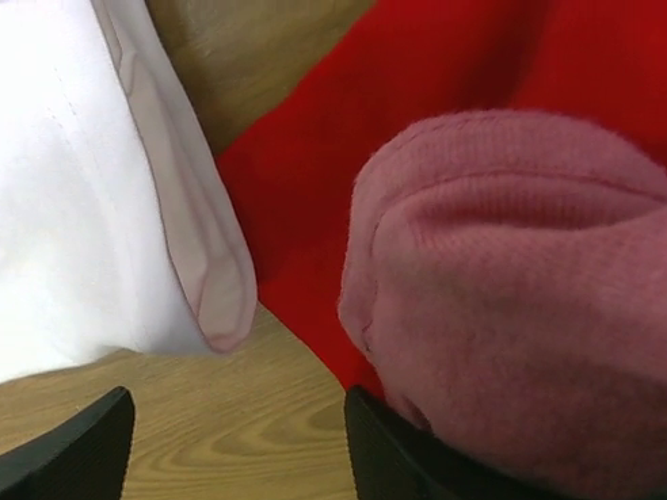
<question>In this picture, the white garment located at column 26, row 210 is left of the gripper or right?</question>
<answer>left</answer>
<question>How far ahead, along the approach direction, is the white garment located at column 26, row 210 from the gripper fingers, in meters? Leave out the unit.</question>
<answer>0.047</answer>
